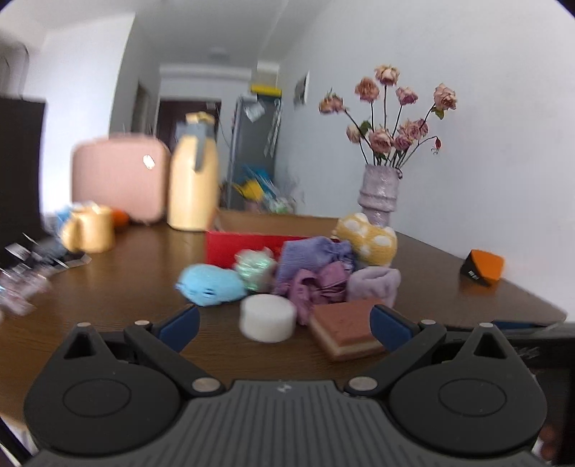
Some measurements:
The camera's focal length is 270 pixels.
the white round foam puck at pixel (268, 317) depth estimate - 273mm.
camera-nearest of the brown layered sponge block at pixel (347, 329) and the spot at (432, 161) - The brown layered sponge block at pixel (347, 329).
distance camera to the spot at (440, 216) - 836mm.
